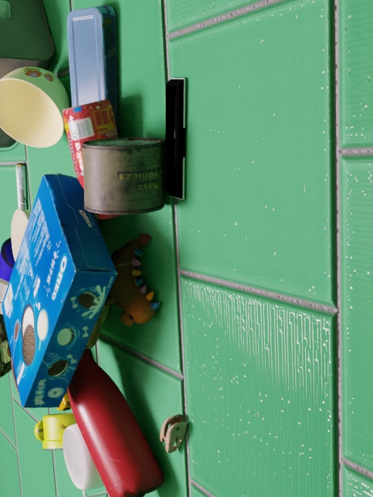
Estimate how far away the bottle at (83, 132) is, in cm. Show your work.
Edges: (86, 103), (107, 219)
True size ≈ 14.0 cm
Size in the image = √((107 - 86)² + (219 - 103)²) = 118 px
Focal length ≈ 710 px
Depth = focal length × true size / size in the image = 710 × 14.0 / 118 = 84.2 cm
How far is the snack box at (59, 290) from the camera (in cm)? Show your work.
Edges: (83, 191), (18, 396)
True size ≈ 27.6 cm
Size in the image = √((83 - 18)² + (396 - 191)²) = 215 px
Depth = focal length × true size / size in the image = 710 × 27.6 / 215 = 91.1 cm
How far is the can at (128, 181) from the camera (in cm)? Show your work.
Edges: (83, 177), (164, 177)
True size ≈ 8.9 cm
Size in the image = 164 - 83 = 81 px
Depth = focal length × true size / size in the image = 710 × 8.9 / 81 = 78.0 cm
